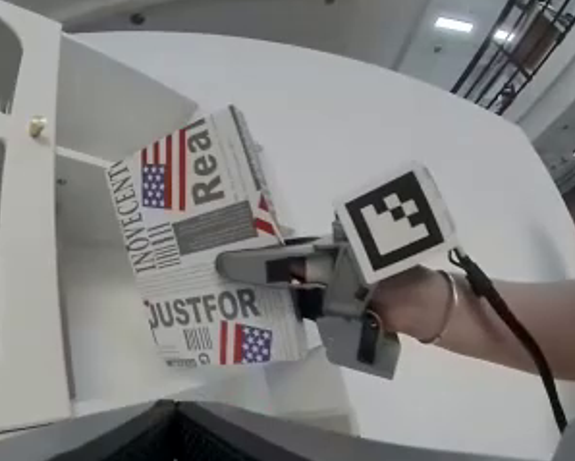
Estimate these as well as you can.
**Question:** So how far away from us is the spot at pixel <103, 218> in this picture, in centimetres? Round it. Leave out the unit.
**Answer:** 46

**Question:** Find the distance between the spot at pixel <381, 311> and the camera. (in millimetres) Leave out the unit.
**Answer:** 252

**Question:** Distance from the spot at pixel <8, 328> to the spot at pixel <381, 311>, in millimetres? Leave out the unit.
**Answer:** 319

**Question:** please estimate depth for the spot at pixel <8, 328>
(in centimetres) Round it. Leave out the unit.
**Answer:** 16

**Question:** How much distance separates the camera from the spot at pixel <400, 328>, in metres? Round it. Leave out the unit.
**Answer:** 0.25

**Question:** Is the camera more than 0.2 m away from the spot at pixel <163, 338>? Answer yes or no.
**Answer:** yes

